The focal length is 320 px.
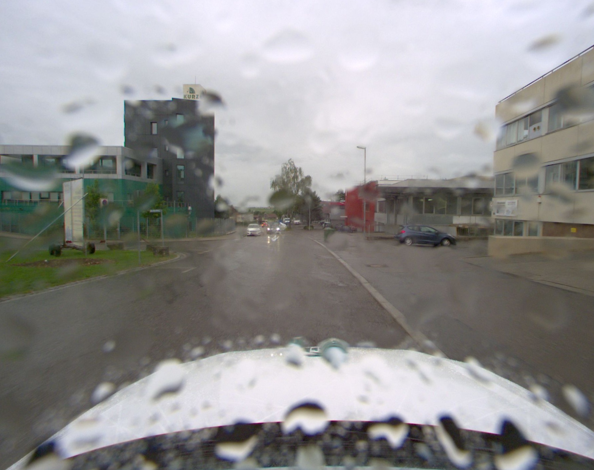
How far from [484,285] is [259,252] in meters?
12.5

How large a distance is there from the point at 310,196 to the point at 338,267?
5409 centimetres

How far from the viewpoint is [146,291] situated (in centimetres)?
801

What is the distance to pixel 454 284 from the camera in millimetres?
7503

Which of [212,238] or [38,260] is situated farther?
[212,238]

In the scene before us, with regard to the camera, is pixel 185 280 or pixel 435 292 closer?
pixel 435 292

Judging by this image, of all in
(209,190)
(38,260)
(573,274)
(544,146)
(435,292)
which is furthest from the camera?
(209,190)

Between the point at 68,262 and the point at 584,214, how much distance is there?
76.6ft

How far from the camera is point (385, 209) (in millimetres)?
47128

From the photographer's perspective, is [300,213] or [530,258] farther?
[300,213]

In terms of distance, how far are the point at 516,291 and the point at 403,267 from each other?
4192mm

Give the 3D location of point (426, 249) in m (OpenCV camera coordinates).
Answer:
(7.40, 0.79, 17.94)

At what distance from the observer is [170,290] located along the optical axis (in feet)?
26.1

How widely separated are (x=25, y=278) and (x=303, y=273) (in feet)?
26.2

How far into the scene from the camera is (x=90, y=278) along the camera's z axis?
10.3 metres

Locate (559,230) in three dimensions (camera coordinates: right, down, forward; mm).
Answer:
(13870, -249, 16230)

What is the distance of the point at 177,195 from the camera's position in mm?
52988

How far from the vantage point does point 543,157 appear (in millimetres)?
17138

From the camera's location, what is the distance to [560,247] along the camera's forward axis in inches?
503

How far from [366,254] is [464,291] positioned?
854 cm

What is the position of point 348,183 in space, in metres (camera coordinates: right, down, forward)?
(11.66, -11.54, 71.37)

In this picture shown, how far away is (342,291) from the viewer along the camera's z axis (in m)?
7.33

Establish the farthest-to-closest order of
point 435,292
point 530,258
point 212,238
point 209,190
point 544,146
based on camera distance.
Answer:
point 209,190
point 212,238
point 544,146
point 530,258
point 435,292
